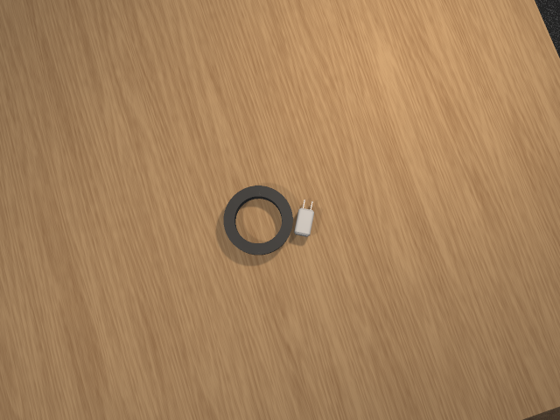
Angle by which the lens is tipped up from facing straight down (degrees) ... 8
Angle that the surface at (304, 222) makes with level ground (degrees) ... 0
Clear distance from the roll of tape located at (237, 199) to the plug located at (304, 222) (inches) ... 0.2
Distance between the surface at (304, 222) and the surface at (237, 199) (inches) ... 4.5
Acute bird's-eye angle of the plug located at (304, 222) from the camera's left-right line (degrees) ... 78
